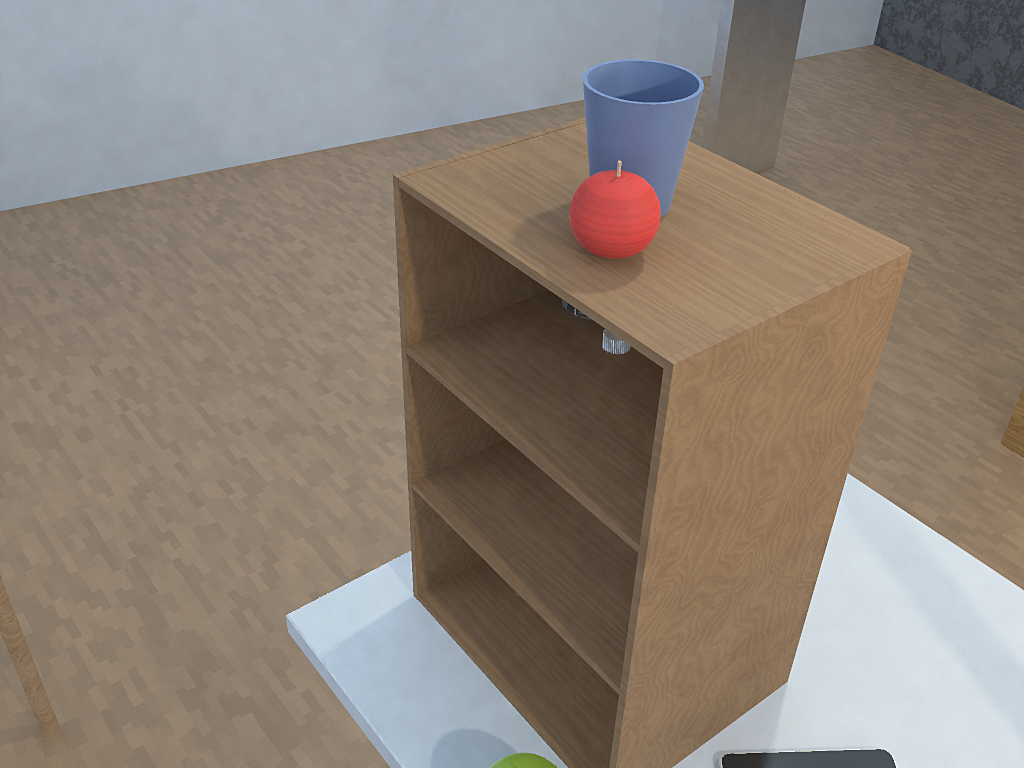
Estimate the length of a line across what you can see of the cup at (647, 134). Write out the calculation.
Actual span: about 7.2 cm
Edges: (585, 117), (686, 145)
Apparent span = sqrt((686 - 585)^2 + (145 - 117)^2) = 105 px
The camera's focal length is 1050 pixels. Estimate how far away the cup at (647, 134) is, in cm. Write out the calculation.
Distance = focal length * actual span / apparent span = 1050 * 7.2 / 105 = 72.0 cm
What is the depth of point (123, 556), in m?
2.017
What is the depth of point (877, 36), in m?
4.440
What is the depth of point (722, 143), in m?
3.236
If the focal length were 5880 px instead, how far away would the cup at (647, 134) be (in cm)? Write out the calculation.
Distance = focal length * actual span / apparent span = 5880 * 7.2 / 105 = 403.2 cm
